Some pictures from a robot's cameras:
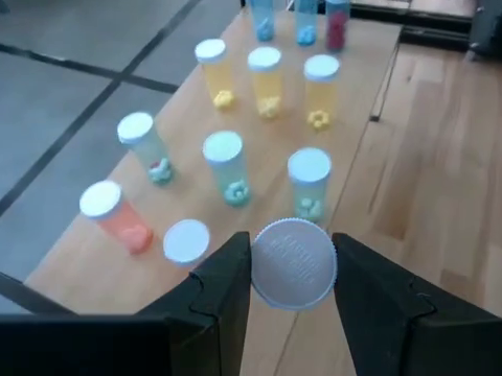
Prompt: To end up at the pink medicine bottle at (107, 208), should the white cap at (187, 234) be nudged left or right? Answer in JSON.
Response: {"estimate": "left"}

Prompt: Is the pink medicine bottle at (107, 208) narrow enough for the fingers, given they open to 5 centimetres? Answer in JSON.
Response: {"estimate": true}

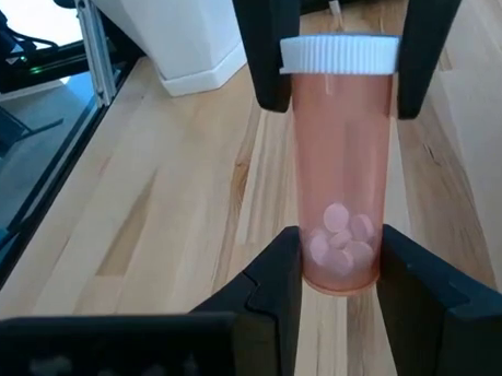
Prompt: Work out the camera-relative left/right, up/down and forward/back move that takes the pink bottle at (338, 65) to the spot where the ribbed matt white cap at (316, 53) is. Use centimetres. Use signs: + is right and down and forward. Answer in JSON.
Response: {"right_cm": -0.5, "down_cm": -0.3, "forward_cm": 0.1}

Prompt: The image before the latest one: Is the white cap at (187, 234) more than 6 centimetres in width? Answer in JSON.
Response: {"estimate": false}

